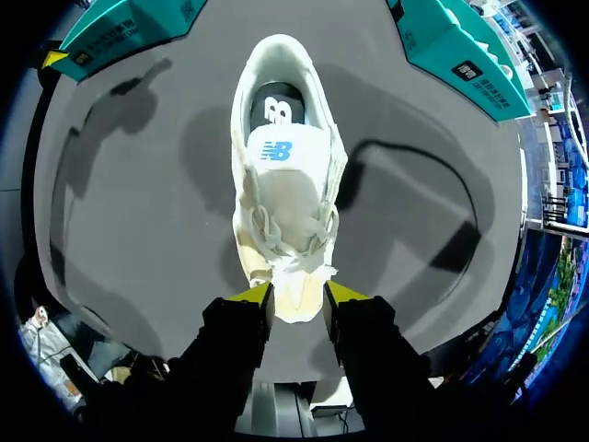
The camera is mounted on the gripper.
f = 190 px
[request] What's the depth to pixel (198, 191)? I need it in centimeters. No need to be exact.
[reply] 22
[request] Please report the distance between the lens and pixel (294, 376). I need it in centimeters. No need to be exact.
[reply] 27
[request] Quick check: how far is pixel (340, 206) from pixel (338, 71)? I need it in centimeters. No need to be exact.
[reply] 20
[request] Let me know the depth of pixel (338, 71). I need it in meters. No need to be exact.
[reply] 0.23
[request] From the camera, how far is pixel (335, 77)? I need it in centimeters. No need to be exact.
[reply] 23
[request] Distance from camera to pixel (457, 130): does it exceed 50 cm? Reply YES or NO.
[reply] NO
